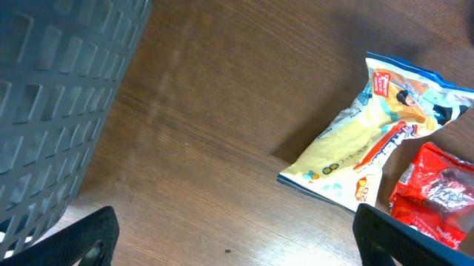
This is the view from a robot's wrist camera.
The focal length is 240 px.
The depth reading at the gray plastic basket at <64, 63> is 16.3 cm.
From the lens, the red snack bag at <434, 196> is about 29.6 cm away.
